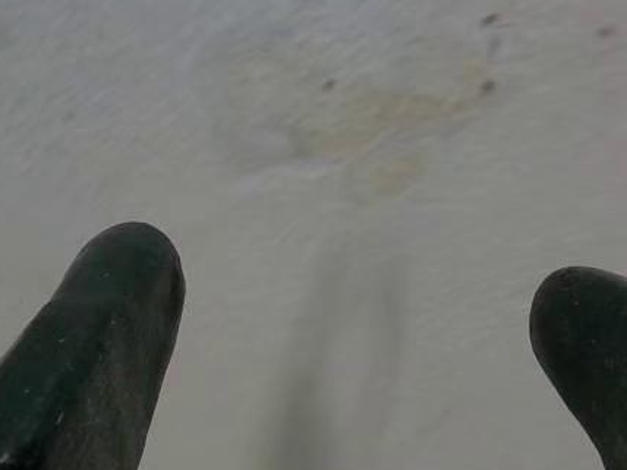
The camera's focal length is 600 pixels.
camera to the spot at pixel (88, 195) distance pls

roughly 228 mm

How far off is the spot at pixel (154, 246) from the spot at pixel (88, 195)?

roughly 149 mm

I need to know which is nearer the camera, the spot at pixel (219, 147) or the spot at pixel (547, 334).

the spot at pixel (547, 334)

